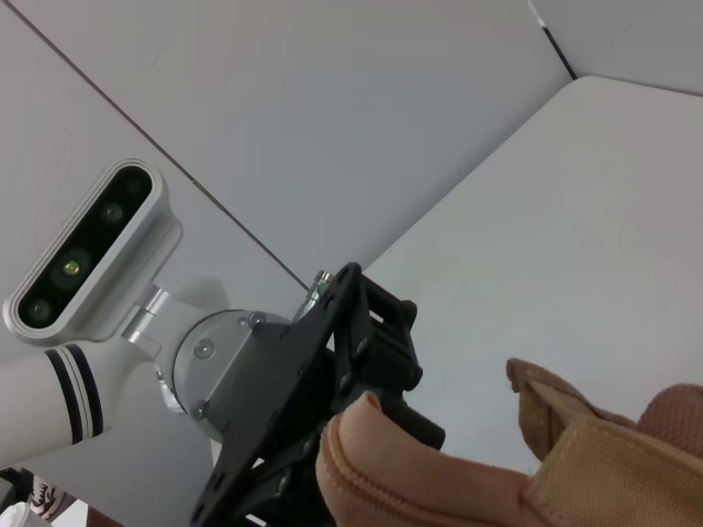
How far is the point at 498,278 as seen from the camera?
0.62m

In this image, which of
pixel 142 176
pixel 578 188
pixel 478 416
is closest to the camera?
pixel 142 176

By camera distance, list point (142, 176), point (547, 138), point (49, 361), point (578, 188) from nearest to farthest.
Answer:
point (142, 176) → point (49, 361) → point (578, 188) → point (547, 138)

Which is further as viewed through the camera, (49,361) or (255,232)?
(255,232)

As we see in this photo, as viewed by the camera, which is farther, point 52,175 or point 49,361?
point 52,175

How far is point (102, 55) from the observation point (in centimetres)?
64.6

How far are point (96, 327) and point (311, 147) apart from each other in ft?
1.49

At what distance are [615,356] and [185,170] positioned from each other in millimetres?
465

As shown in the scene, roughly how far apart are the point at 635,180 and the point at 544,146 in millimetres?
148

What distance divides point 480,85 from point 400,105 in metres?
0.10

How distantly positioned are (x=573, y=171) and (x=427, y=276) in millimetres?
179

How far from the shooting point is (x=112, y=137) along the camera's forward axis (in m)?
0.68

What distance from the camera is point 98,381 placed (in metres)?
0.43

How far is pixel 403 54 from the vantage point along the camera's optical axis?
736 mm

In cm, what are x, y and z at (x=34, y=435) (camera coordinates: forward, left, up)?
(41.9, 20.2, -10.6)

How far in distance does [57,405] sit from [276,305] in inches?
15.40

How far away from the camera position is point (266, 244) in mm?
770

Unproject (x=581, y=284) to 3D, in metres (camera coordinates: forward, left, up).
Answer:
(0.550, -0.183, -0.016)

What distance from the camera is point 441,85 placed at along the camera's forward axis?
0.76 metres

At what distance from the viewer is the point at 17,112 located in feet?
2.11

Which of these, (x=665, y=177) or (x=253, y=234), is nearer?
(x=665, y=177)

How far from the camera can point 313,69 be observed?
2.338 ft

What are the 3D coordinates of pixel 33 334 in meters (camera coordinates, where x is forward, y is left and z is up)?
(0.300, 0.145, -0.031)
